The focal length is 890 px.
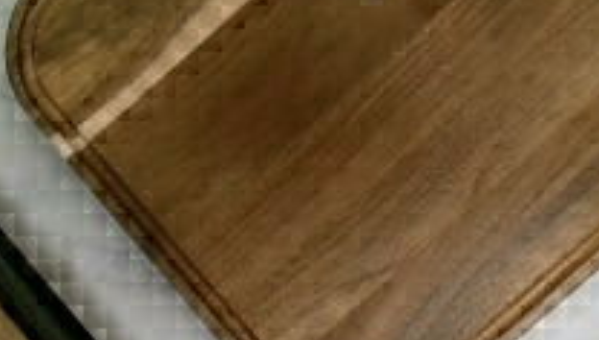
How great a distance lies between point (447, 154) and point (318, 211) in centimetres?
7.2

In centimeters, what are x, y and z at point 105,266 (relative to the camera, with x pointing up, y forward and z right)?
(-5.1, 47.6, -10.3)

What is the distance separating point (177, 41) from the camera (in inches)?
18.51

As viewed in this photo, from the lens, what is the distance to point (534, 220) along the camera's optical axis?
0.44 metres

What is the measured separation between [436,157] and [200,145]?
12.2cm

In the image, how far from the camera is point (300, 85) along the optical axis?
0.46 m

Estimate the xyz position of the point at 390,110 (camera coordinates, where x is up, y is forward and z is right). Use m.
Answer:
(0.030, 0.455, 0.047)

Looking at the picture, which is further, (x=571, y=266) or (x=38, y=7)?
(x=38, y=7)

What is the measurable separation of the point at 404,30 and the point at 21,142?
0.693 feet

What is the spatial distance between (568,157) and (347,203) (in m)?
0.11

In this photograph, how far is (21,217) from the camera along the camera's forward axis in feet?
1.57

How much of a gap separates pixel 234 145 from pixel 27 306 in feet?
0.43

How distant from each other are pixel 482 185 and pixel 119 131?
0.623 feet

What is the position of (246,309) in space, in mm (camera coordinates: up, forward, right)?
(-71, 452, -27)

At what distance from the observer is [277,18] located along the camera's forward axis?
18.34 inches

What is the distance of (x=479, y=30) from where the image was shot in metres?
0.46

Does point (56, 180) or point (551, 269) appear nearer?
point (551, 269)

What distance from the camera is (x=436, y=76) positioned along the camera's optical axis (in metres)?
0.46

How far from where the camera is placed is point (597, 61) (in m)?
0.45

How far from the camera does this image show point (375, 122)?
455 mm
